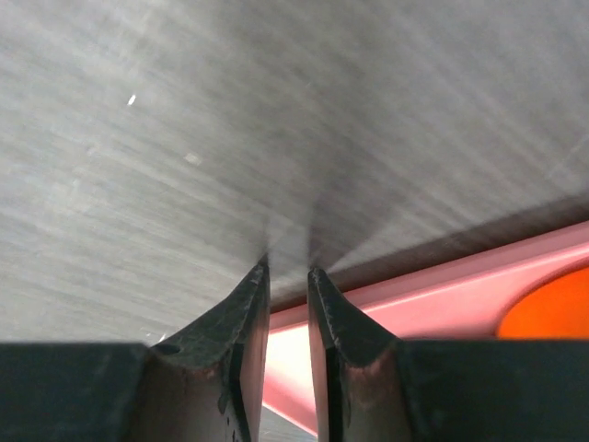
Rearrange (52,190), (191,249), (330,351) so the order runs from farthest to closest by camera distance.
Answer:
(191,249), (52,190), (330,351)

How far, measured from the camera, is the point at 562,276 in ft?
0.479

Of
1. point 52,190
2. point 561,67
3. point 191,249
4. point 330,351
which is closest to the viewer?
point 330,351

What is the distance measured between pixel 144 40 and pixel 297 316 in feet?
0.375

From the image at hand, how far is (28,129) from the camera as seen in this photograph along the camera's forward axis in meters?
0.102

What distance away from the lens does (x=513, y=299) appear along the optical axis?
0.159m

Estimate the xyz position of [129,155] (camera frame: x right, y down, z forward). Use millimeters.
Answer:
(-45, -18, 109)

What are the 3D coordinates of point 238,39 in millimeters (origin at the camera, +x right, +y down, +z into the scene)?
(-12, -39, 87)

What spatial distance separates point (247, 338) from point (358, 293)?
0.253ft

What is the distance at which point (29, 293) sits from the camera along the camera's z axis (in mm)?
156

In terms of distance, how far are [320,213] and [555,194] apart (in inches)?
2.87

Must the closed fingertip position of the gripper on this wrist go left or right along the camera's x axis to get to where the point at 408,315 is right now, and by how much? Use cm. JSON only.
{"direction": "right", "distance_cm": 5.0}

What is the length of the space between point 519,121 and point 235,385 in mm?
94

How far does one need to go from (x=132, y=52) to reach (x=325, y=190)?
6.2cm

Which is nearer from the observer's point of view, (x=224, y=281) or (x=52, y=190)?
(x=52, y=190)

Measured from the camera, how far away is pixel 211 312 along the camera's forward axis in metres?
0.097

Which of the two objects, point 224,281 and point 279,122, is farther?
point 224,281

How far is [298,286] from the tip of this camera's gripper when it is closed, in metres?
0.010

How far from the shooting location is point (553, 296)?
0.145 m

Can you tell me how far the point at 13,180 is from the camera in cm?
11.4

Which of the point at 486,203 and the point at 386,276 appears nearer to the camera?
the point at 486,203

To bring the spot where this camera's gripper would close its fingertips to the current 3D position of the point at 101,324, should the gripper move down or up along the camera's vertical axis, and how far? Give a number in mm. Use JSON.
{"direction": "down", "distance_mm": 26}

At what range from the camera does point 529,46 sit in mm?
89

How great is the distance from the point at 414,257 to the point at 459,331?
60 mm

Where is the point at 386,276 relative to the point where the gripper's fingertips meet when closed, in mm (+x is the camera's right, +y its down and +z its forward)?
(38, 1, 3)

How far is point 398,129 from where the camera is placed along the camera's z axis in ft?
0.341

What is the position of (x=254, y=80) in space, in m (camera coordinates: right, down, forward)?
(-0.009, -0.033, 0.094)
